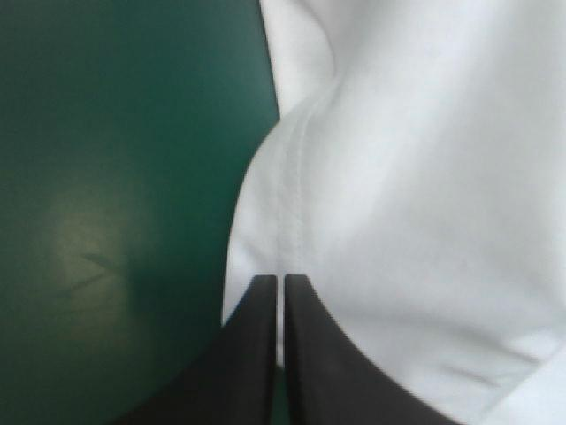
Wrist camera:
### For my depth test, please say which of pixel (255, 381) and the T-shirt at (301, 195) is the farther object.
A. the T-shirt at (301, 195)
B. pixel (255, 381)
A

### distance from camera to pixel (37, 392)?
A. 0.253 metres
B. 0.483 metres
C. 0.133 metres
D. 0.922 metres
C

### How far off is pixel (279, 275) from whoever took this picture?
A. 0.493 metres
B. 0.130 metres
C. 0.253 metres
B

